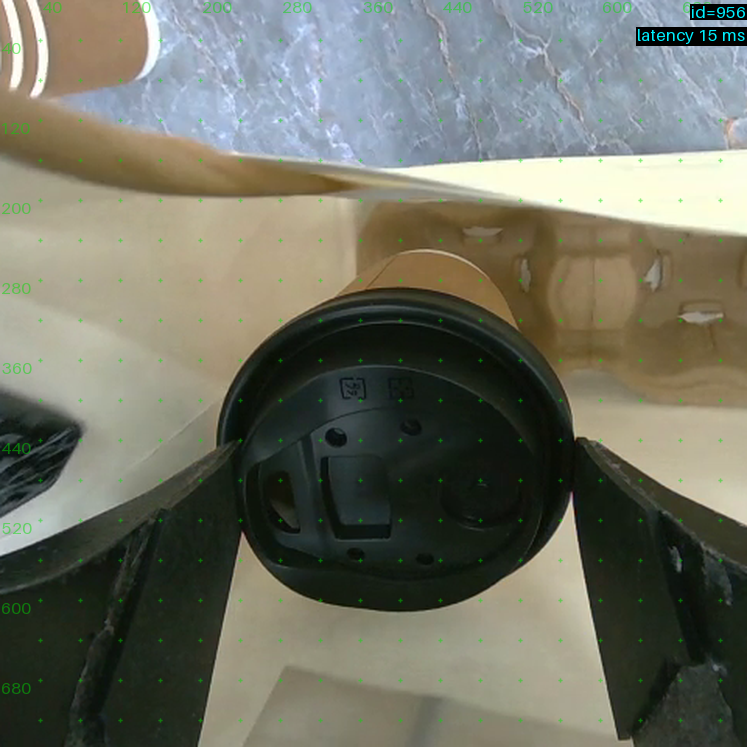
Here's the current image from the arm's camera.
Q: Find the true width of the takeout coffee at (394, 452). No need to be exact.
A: 8 centimeters
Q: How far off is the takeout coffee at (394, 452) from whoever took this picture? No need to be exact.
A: 13 centimeters
